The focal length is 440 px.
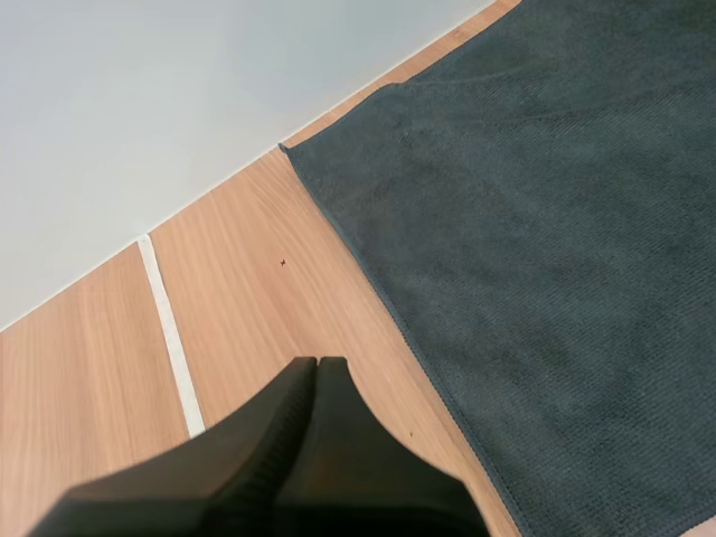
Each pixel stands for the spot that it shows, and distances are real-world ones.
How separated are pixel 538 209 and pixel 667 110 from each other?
104mm

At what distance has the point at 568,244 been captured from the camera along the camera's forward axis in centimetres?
25.6

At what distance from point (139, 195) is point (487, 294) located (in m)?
0.29

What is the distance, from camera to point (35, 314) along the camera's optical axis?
15.58 inches

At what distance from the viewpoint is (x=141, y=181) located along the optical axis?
1.165ft

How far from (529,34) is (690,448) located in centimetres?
30.9

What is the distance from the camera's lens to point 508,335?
246 millimetres

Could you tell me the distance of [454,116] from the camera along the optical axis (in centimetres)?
32.7

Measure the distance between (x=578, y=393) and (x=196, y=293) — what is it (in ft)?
0.91

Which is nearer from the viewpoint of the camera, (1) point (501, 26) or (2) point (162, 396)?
(2) point (162, 396)

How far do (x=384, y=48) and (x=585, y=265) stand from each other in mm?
248

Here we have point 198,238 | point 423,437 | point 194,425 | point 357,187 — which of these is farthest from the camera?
point 198,238

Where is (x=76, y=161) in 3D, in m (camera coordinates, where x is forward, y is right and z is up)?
(0.318, -0.213, 0.077)

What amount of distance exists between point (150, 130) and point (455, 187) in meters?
0.23

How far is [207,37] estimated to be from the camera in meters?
0.30

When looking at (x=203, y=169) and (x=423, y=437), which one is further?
(x=203, y=169)

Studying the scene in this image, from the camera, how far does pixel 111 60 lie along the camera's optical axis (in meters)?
0.28

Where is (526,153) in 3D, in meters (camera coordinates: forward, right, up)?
(0.292, 0.109, 0.076)

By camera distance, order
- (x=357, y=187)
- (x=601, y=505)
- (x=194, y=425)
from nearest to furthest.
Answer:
1. (x=601, y=505)
2. (x=194, y=425)
3. (x=357, y=187)

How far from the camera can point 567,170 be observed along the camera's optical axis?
0.908 feet

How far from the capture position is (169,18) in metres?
0.28

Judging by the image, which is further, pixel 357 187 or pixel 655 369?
pixel 357 187

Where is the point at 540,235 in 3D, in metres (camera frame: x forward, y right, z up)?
(0.264, 0.107, 0.019)
